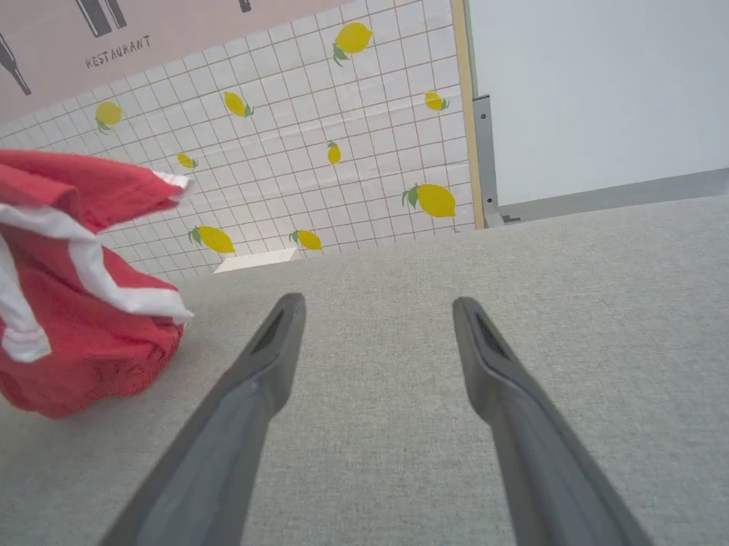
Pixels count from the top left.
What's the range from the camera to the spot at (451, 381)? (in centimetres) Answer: 21.6 centimetres
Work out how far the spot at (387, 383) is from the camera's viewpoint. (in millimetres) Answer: 227 millimetres
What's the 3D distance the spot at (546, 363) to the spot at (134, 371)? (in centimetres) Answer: 27.2 centimetres
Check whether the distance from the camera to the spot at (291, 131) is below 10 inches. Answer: no
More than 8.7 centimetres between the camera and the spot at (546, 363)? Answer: yes
